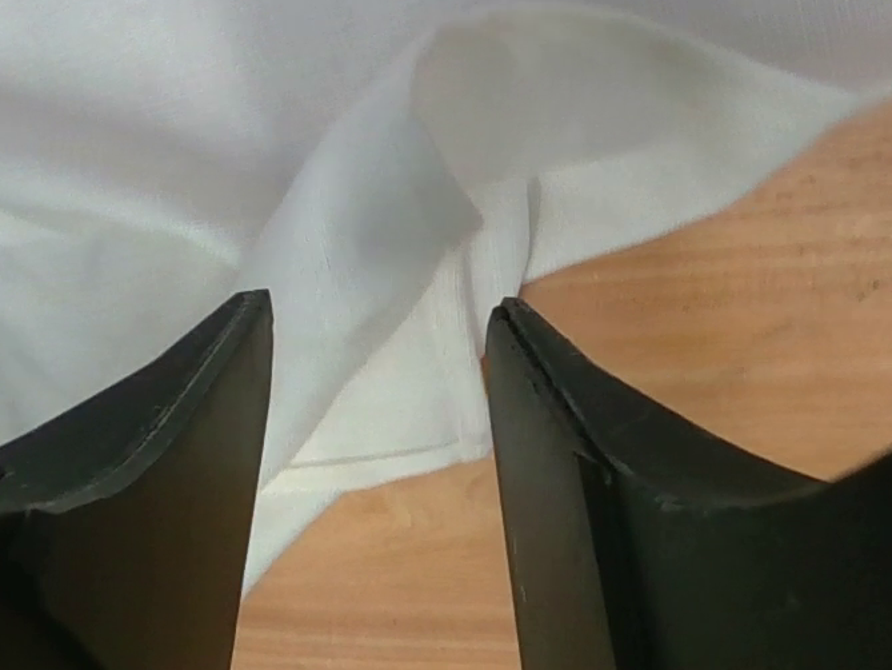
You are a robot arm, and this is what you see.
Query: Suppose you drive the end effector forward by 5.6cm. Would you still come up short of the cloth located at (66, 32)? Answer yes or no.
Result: Yes
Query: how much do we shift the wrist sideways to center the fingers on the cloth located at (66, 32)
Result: 8.6cm to the left.
